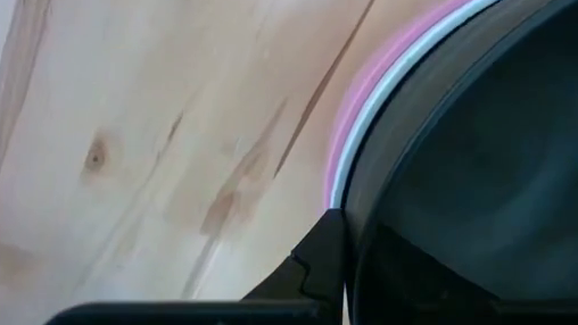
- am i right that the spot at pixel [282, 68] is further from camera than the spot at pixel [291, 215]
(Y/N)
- N.
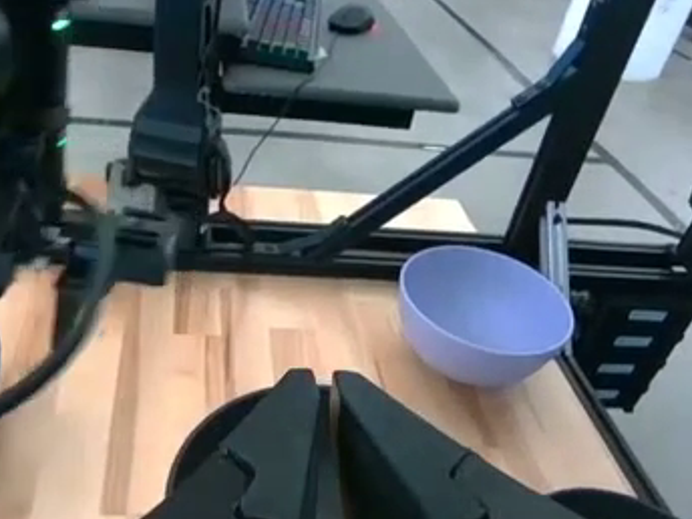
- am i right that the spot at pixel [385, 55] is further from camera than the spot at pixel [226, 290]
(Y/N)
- Y.
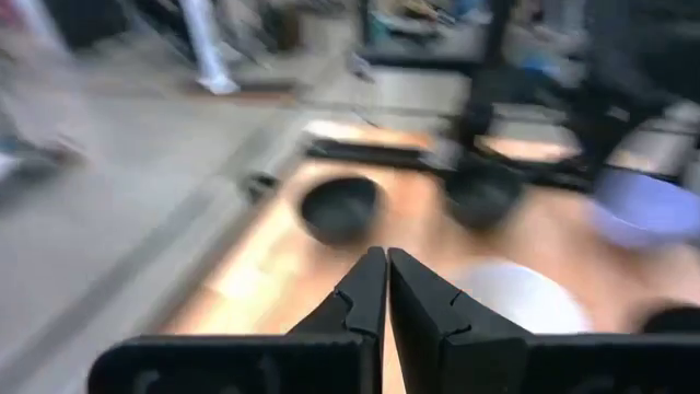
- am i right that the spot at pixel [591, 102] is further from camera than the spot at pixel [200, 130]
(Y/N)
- N.
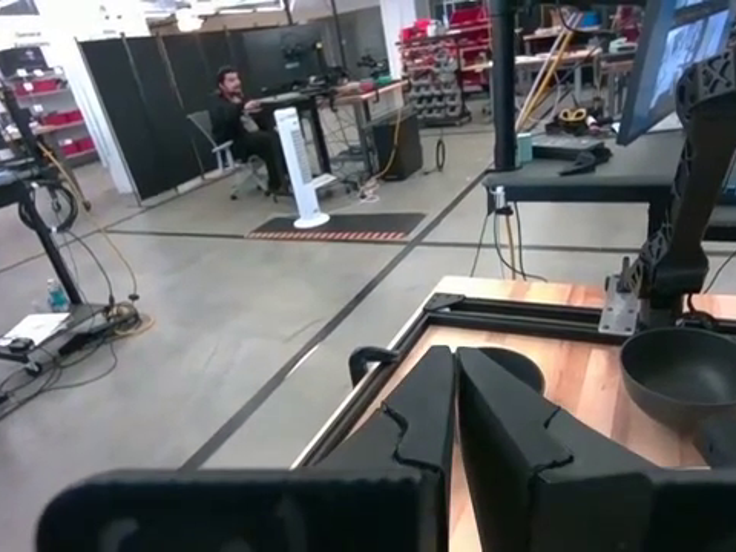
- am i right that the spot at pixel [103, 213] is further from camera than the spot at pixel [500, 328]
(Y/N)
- Y.
